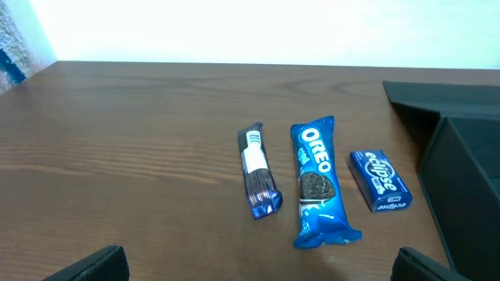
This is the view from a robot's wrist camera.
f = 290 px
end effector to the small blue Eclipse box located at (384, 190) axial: 17cm
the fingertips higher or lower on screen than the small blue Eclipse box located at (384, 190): lower
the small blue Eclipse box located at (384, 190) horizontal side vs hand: right
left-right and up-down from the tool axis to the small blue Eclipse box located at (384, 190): 13cm to the right, 8cm down
